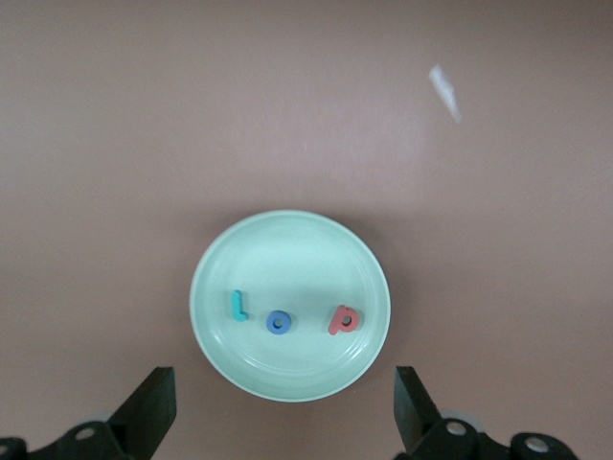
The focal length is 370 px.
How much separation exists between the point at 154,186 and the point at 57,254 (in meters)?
0.133

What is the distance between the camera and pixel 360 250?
1.188 ft

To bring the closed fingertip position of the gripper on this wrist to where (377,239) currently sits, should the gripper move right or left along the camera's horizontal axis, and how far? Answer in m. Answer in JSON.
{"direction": "right", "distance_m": 0.080}

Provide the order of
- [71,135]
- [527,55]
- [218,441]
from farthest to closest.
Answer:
[218,441], [71,135], [527,55]

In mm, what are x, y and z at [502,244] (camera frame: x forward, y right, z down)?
(373, 195, 11)

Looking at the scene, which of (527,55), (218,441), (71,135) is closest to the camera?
(527,55)

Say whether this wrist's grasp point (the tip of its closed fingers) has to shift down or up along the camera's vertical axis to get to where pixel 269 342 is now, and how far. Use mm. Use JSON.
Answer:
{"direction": "down", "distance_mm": 53}

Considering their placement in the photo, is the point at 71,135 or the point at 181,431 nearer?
the point at 71,135

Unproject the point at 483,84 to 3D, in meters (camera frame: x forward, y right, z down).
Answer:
(0.350, 0.165, -0.142)

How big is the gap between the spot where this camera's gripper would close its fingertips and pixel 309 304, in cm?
22.4

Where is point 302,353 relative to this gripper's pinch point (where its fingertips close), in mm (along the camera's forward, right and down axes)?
(231, 3, 64)

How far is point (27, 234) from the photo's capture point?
393 millimetres

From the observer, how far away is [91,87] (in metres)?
0.365

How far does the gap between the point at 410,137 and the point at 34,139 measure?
380 millimetres

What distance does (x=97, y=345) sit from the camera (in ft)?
1.346

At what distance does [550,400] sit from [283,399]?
11.32 inches

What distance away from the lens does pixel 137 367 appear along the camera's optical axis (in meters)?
0.413

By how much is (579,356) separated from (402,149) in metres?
0.289

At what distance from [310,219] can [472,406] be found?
0.273 metres

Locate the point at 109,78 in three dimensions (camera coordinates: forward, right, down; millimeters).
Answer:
(363, -197, -154)

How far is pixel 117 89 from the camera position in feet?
1.195

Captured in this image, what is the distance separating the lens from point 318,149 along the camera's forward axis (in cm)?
36.6

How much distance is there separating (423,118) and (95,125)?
0.326 meters

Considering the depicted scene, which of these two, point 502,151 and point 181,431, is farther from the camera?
point 181,431

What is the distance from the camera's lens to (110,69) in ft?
1.186

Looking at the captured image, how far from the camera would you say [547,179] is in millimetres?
361
